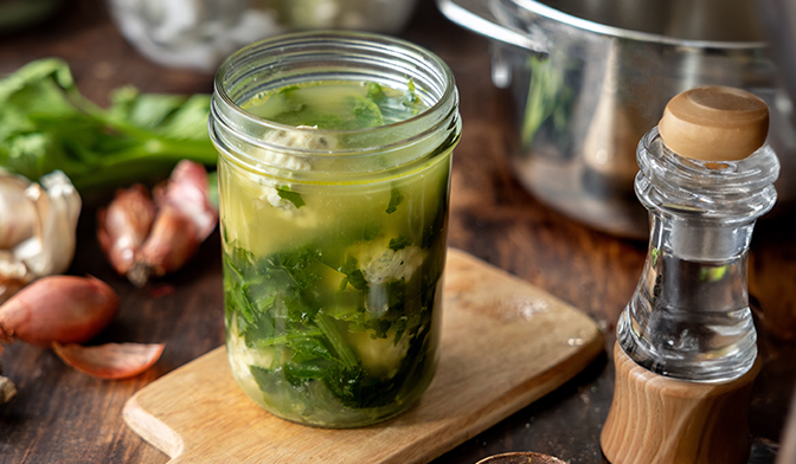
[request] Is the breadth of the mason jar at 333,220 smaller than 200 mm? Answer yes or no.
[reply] yes
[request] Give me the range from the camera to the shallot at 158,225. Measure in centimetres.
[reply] 55.1 cm, roughly.
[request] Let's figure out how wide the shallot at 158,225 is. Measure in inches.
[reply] About 1.6 in.
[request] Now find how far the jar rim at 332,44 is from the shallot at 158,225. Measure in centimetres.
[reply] About 14.2 cm apart.
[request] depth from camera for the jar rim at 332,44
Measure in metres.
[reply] Close to 0.455 m.
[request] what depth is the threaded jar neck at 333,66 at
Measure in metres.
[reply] Close to 0.460 m.
